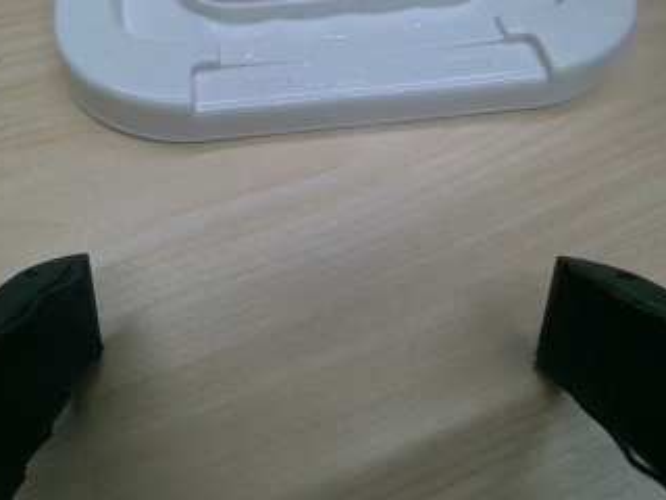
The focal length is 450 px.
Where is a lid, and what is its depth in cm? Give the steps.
Position in the image: (338, 63)
Edge pixels: (65, 70), (608, 70)
Span in the image = 608 − 65 = 543 px
Actual span ≈ 14.6 cm
Depth = focal length × actual span / span in the image = 450 × 14.6 / 543 = 12.1 cm
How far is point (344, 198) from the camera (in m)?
0.113
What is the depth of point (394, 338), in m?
0.098
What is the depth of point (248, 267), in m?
0.105
